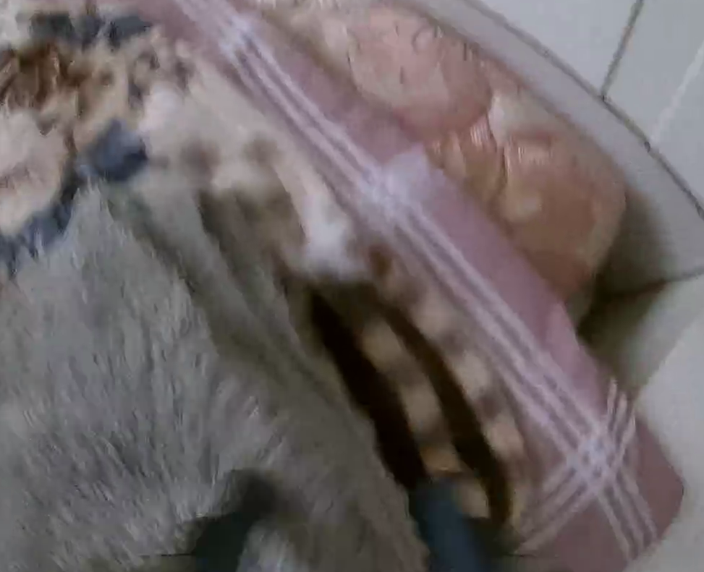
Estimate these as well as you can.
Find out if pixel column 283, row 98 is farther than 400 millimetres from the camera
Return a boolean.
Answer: false
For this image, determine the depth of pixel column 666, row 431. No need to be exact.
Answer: roughly 209 millimetres
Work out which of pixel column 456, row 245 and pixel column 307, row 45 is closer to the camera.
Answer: pixel column 456, row 245
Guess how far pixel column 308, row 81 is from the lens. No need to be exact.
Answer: roughly 251 millimetres
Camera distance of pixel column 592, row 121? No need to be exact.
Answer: roughly 248 millimetres
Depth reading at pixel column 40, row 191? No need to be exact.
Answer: roughly 224 millimetres
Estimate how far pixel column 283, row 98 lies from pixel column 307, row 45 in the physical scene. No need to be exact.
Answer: roughly 52 millimetres
